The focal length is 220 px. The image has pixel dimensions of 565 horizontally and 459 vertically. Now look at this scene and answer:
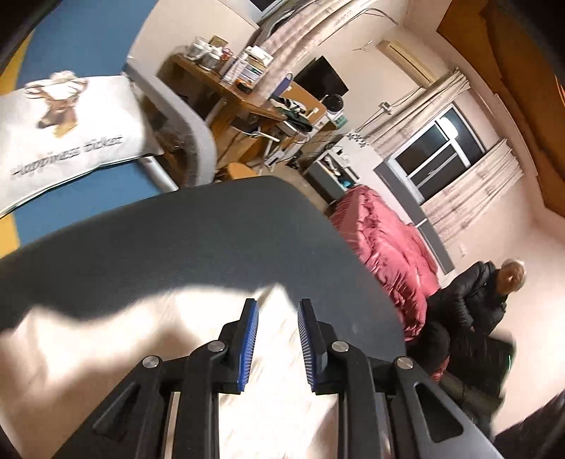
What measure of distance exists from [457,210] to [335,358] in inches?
127.51

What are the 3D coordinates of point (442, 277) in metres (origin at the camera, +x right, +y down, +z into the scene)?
(2.413, 0.449, 2.478)

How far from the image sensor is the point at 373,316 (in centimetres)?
40.0

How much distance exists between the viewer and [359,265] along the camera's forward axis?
51.0 centimetres

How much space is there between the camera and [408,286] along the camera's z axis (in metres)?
0.827

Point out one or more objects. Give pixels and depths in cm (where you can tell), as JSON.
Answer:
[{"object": "deer-print cushion", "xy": [69, 134]}, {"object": "cloth", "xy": [269, 406], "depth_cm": 14.2}, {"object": "dark bench", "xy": [198, 226], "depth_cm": 23.6}]

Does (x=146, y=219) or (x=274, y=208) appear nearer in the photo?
(x=146, y=219)

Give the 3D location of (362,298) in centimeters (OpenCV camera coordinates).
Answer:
(17.5, 10.5, 41.5)

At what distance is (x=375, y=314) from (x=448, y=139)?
3.077m

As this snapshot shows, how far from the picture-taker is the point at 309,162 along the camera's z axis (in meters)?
2.573

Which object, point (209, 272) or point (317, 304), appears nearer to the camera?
point (209, 272)

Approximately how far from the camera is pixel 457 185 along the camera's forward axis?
2079 mm

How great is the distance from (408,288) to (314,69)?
208.1cm

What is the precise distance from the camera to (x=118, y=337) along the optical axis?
4.21 inches

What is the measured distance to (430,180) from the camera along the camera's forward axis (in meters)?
2.339

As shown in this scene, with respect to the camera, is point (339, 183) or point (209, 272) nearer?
point (209, 272)

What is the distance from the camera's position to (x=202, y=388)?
5.5cm

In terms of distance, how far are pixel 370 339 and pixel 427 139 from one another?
3.000m
